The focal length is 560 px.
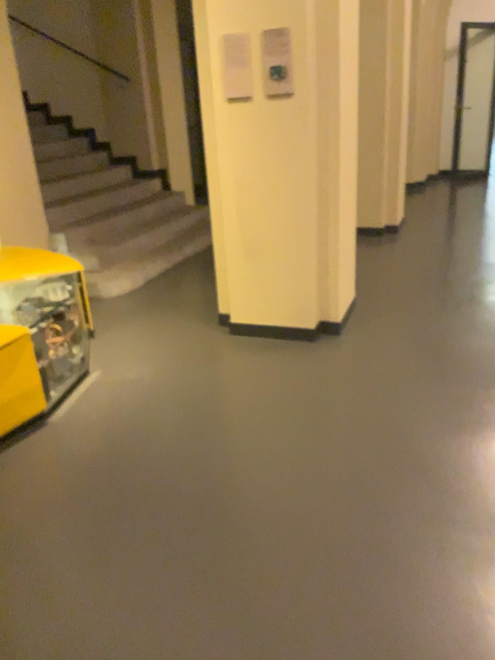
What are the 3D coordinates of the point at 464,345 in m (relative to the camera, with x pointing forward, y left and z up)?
(3.27, -1.28, -0.13)

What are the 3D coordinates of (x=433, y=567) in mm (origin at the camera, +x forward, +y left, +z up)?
(1746, -586, -767)

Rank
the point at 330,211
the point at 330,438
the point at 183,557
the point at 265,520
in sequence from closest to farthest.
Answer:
the point at 183,557
the point at 265,520
the point at 330,438
the point at 330,211

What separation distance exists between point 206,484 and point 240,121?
1944 millimetres

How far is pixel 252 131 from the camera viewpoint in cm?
304

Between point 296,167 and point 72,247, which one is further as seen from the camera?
point 72,247

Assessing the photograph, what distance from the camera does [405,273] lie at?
4.59m

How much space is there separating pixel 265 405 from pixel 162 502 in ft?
2.67

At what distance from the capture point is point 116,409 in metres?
2.79

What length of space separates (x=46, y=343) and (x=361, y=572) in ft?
6.53

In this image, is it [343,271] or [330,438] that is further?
[343,271]

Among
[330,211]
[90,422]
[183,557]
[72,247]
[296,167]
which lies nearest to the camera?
[183,557]

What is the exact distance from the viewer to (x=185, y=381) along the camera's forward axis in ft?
9.95

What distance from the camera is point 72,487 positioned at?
2.24 meters

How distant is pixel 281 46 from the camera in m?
2.83

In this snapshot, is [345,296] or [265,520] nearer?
[265,520]

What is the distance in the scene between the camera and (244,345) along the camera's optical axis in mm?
3424

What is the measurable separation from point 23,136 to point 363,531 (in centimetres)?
382

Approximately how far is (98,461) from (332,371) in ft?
4.36

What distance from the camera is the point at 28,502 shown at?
216 cm

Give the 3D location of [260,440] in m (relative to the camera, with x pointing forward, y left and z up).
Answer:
(2.47, -0.06, -0.52)

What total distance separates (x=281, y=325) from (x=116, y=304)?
147cm

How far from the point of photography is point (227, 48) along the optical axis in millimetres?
2924
